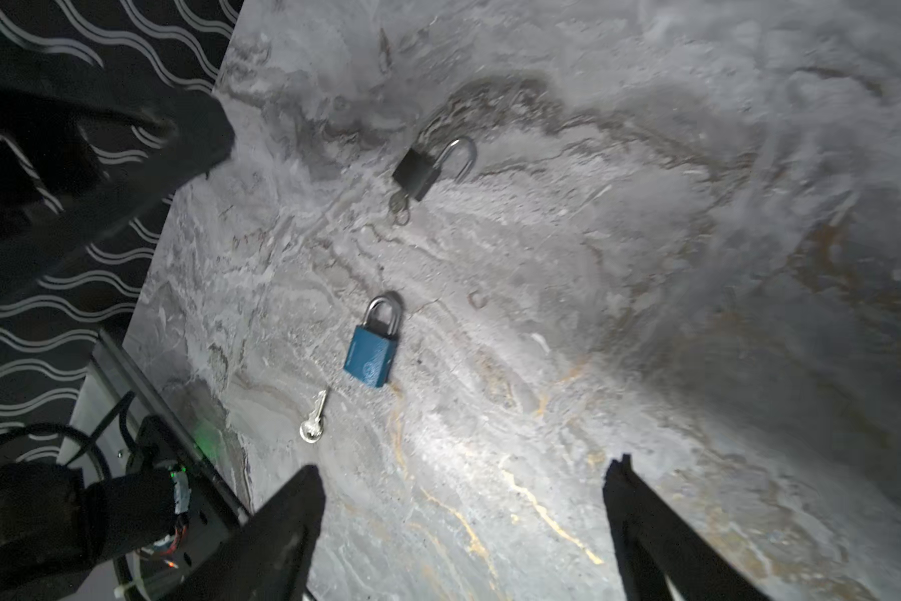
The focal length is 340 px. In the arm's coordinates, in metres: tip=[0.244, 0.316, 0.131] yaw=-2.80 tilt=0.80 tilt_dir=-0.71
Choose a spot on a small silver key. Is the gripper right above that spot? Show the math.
Small silver key: pixel (312, 426)
Going straight down, the gripper lands at: (552, 420)
Error right in the image: about -0.197 m
Error up in the image: about -0.016 m
Image right, in the arm's axes = (cos(yaw), sin(yaw)) = (cos(-2.80), sin(-2.80)) = (-0.942, -0.335)
Image up, in the arm's axes = (-sin(yaw), cos(yaw)) = (0.335, -0.942)
Move = error right * image right + error up * image up = -0.197 * (-0.942, -0.335) + (-0.016) * (0.335, -0.942) = (0.180, 0.081) m
Goal = tip + move = (0.244, 0.316) + (0.180, 0.081) = (0.424, 0.397) m
Length of the move = sqrt(0.180^2 + 0.081^2) = 0.197 m
Lined up (within 0.02 m)? 0.197 >= 0.02, so no
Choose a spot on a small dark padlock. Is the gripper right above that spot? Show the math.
Small dark padlock: pixel (415, 176)
Going straight down, the gripper lands at: (552, 420)
Error right in the image: about -0.092 m
Error up in the image: about 0.164 m
Image right, in the arm's axes = (cos(yaw), sin(yaw)) = (cos(-2.80), sin(-2.80)) = (-0.942, -0.335)
Image up, in the arm's axes = (-sin(yaw), cos(yaw)) = (0.335, -0.942)
Move = error right * image right + error up * image up = -0.092 * (-0.942, -0.335) + 0.164 * (0.335, -0.942) = (0.142, -0.124) m
Goal = tip + move = (0.244, 0.316) + (0.142, -0.124) = (0.386, 0.192) m
Length of the move = sqrt(0.142^2 + (-0.124)^2) = 0.189 m
Lined up (within 0.02 m)? 0.189 >= 0.02, so no
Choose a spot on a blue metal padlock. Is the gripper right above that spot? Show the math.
Blue metal padlock: pixel (372, 349)
Going straight down, the gripper lands at: (552, 420)
Error right in the image: about -0.127 m
Error up in the image: about 0.042 m
Image right, in the arm's axes = (cos(yaw), sin(yaw)) = (cos(-2.80), sin(-2.80)) = (-0.942, -0.335)
Image up, in the arm's axes = (-sin(yaw), cos(yaw)) = (0.335, -0.942)
Move = error right * image right + error up * image up = -0.127 * (-0.942, -0.335) + 0.042 * (0.335, -0.942) = (0.134, 0.003) m
Goal = tip + move = (0.244, 0.316) + (0.134, 0.003) = (0.378, 0.319) m
Length of the move = sqrt(0.134^2 + 0.003^2) = 0.134 m
Lined up (within 0.02 m)? 0.134 >= 0.02, so no
